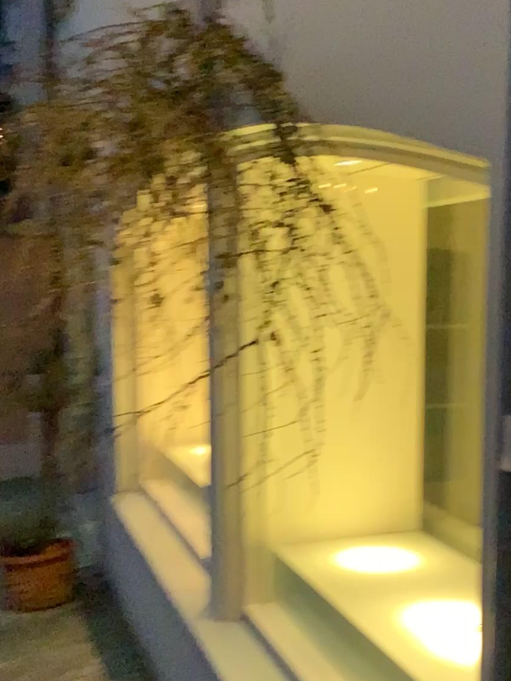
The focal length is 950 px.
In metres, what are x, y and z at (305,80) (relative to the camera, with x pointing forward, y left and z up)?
(1.87, -0.10, 0.51)

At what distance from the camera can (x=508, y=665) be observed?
851mm

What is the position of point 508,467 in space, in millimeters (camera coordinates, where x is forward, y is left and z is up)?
(841, -227, -114)

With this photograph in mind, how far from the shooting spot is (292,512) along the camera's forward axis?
2763mm

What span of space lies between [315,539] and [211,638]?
0.41 metres

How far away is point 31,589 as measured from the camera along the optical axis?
4.43 metres

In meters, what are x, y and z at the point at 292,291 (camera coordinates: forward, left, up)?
(2.05, -0.08, 0.10)

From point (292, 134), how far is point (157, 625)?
1.97 meters

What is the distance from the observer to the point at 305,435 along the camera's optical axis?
2.70m

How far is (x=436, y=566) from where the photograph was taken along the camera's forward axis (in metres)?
2.40

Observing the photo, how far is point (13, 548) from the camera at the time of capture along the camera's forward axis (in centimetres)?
465

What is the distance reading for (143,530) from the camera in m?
3.62

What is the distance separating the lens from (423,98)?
4.26 ft

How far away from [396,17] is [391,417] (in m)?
1.49

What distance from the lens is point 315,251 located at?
201 cm
